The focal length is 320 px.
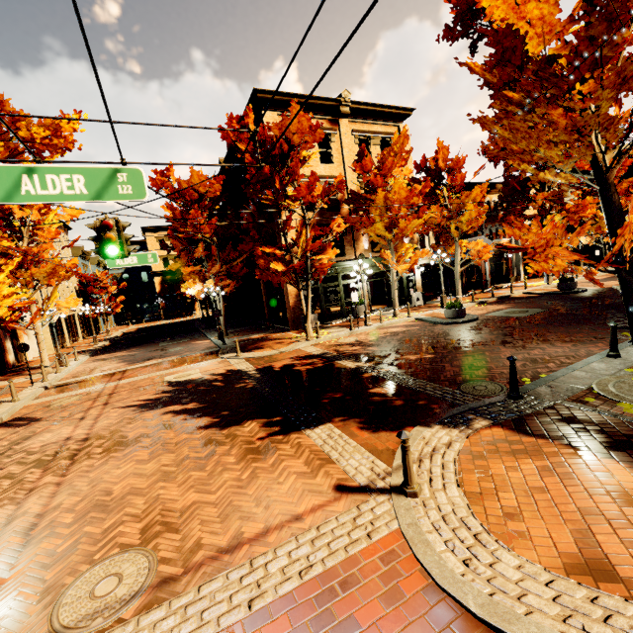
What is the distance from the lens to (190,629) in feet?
9.80

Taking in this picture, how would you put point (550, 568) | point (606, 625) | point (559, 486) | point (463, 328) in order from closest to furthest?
point (606, 625) < point (550, 568) < point (559, 486) < point (463, 328)

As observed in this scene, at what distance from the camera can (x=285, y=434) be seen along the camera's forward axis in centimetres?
661

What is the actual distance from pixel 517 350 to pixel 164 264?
5307 cm

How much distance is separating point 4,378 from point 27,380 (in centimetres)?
320

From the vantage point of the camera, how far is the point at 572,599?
2.71 m

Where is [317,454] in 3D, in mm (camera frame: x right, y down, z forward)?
(27, 2478, 5684)

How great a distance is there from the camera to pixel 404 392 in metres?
7.93

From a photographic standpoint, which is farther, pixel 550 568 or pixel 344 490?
pixel 344 490

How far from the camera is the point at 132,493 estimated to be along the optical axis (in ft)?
17.5

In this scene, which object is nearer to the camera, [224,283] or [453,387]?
[453,387]

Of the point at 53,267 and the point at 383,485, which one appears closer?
the point at 383,485

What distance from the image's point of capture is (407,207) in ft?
58.0

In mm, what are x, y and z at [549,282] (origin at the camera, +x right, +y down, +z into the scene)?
(17881, -2620, 24297)

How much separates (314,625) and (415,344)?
1057 centimetres

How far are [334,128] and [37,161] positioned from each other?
65.1ft

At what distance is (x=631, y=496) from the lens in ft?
12.0

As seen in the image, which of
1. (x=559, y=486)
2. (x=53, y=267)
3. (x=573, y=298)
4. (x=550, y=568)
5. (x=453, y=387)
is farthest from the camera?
(x=573, y=298)

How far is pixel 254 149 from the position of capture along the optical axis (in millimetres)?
14609

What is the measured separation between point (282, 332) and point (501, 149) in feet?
48.2

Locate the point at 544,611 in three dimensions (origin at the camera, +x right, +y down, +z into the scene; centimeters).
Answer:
(191, 248, 266)

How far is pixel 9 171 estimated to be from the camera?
3930 millimetres

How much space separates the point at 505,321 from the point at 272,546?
14.1 metres
